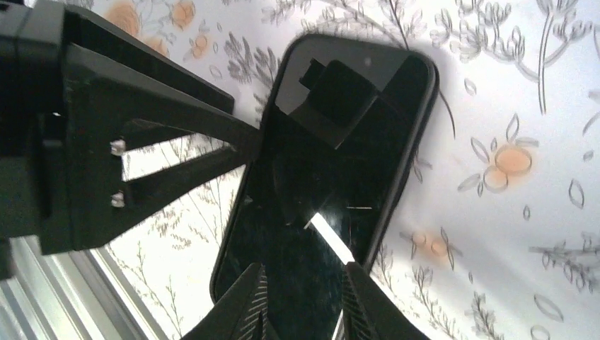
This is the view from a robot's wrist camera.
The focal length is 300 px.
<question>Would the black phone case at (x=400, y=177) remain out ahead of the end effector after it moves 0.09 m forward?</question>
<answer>no</answer>
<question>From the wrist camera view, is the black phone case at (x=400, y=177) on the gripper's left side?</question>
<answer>no</answer>
